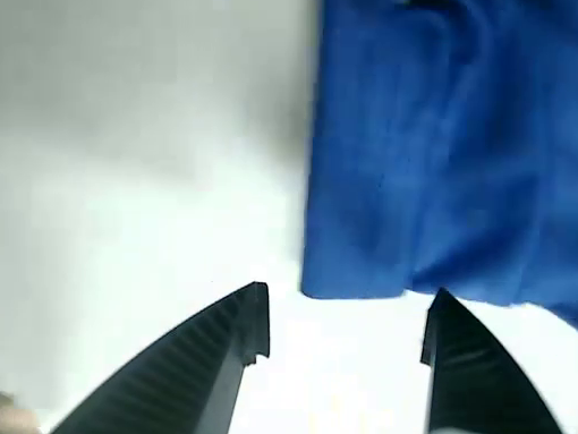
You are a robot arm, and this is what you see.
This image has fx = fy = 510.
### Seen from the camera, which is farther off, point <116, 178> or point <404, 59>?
point <116, 178>

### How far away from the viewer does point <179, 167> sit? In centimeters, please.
14.5

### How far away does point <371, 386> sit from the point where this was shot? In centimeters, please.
17.5

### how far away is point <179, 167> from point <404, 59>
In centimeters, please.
6.7

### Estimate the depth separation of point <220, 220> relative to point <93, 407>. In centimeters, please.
6.4

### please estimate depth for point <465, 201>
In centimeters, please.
13.7

